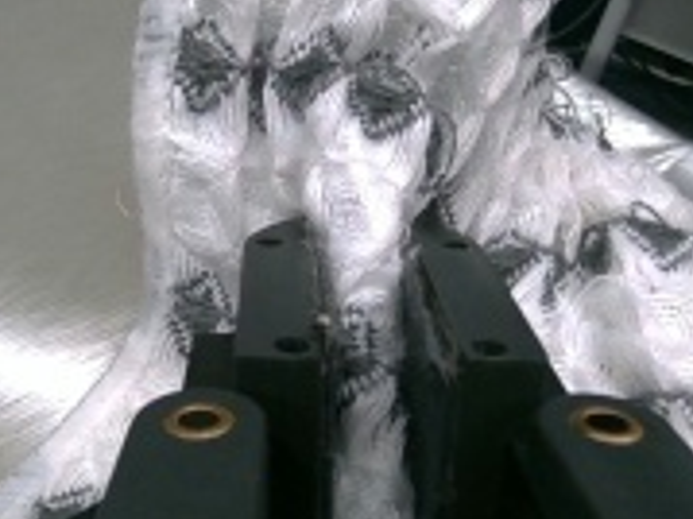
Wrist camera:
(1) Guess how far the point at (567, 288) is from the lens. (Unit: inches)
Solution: 4.6
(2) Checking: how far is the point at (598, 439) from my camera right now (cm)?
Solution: 7.0
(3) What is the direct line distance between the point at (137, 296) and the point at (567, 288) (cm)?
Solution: 5.8
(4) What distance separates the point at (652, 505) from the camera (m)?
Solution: 0.063
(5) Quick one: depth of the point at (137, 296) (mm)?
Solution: 113
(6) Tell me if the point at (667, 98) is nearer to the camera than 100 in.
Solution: Yes
